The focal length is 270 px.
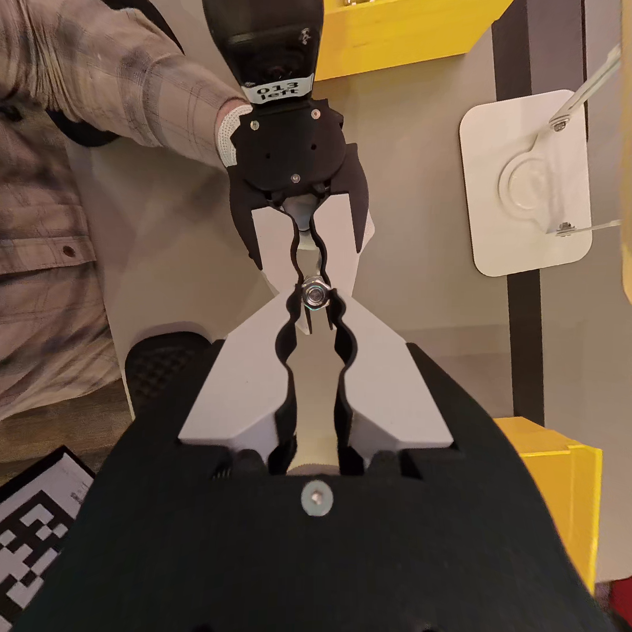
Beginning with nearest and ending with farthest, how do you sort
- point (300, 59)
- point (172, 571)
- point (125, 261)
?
point (172, 571) → point (300, 59) → point (125, 261)

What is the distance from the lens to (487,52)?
346 millimetres

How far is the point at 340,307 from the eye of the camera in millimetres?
117

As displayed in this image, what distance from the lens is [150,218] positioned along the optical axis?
36.1cm

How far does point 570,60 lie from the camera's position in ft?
1.146

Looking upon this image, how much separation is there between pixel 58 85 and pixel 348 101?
315 mm

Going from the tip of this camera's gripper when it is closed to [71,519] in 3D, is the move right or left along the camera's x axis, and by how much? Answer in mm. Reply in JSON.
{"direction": "left", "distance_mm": 500}

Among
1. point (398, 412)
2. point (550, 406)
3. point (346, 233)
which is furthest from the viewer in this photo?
point (550, 406)

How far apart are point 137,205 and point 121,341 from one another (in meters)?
0.190

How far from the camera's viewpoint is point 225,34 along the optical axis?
3.86 inches

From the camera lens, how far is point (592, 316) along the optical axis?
15.38 inches

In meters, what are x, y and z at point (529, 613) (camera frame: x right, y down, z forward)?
(0.030, 0.042, 0.038)

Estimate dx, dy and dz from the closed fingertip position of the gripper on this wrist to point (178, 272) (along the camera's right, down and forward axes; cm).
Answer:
(-19.3, -4.7, 21.8)

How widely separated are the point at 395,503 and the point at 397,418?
22mm

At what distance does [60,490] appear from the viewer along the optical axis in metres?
0.558

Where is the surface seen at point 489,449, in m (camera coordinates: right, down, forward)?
(0.041, 0.031, 0.062)

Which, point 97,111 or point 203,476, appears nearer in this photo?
point 203,476

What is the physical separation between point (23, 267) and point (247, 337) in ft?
1.001

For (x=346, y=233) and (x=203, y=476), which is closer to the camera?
(x=203, y=476)

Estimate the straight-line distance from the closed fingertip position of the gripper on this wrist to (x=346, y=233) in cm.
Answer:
5.3

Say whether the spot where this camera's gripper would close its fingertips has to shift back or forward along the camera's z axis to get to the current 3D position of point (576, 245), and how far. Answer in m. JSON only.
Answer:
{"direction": "forward", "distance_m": 0.222}

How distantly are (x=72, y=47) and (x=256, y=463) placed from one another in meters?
0.395

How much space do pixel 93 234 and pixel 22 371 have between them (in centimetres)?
19.2

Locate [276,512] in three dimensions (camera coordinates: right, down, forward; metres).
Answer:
(-0.007, 0.035, 0.048)

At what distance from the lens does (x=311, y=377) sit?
1.289ft

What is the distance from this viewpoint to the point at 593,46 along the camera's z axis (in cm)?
34.8

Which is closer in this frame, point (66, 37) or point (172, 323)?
point (66, 37)
